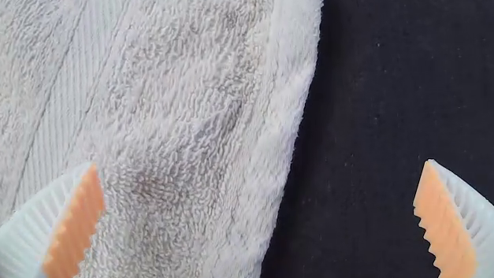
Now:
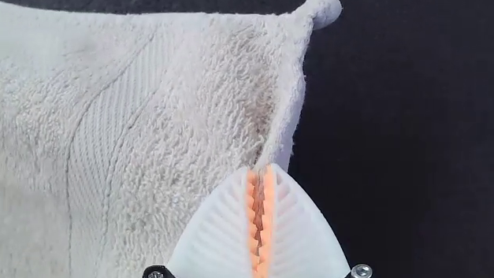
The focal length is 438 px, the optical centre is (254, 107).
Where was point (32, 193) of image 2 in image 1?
out of view
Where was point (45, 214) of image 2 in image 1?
out of view
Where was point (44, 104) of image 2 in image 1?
out of view
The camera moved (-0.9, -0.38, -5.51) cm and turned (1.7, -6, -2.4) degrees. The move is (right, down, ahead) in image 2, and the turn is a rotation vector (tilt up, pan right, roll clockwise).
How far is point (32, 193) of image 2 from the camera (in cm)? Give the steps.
In image 1: out of view, so can't triangulate
Depth by eye: about 18.3 cm
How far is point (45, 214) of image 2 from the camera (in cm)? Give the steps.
In image 1: out of view, so can't triangulate
Depth by eye: about 18.0 cm
